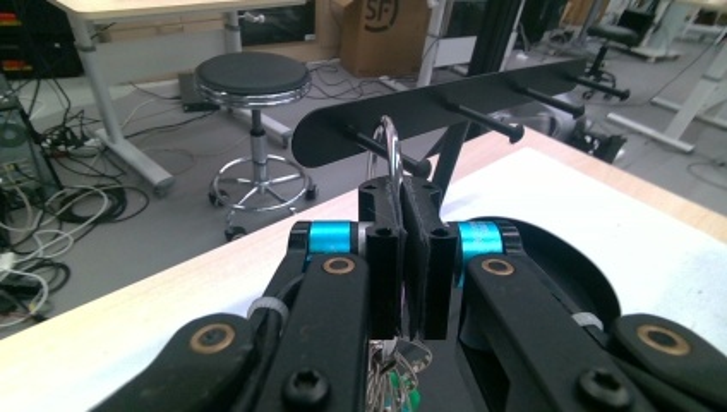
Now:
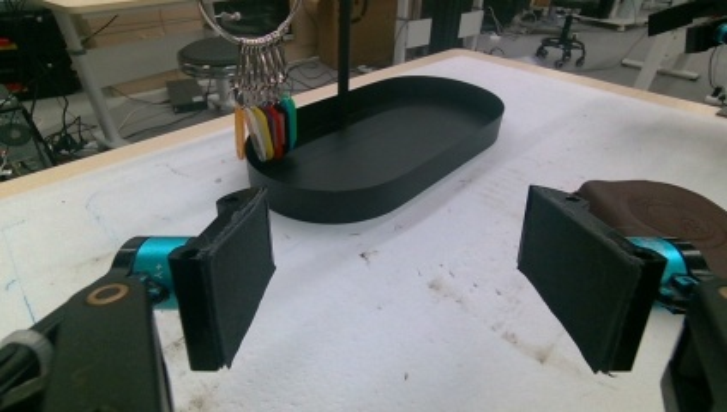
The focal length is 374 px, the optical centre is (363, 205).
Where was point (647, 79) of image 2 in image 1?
[681, 125]
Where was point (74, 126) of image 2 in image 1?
[76, 119]
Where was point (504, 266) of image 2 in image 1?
out of view
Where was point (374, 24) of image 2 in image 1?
[402, 34]
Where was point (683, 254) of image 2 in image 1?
on the gripper
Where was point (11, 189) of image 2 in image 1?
out of view
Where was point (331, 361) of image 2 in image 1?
out of view
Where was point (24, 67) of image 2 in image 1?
[29, 45]
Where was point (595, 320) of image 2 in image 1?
on the gripper
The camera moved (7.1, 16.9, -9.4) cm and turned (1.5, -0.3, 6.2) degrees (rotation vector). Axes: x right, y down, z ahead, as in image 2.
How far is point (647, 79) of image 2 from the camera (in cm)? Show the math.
Match in image 1: (681, 125)
Lens distortion: small
With the camera's turn undone = (681, 125) rotated by (-1.5, 0.3, -6.2) degrees = (672, 101)
Shift in x = 672 - 647 = 25 px
Pixels from centre = 672 - 363 = 309 px
Depth = (focal length · move right - pixels from centre · move ahead) / shift = (374 · 7.1 - 309 · (-9.4)) / 25 = (2655.4 - (-2904.6)) / 25 = 5560 / 25 = 222.4 cm
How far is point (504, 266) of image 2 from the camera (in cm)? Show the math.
Match in image 1: out of view, so can't triangulate
Estimated depth ≈ 24.8 cm
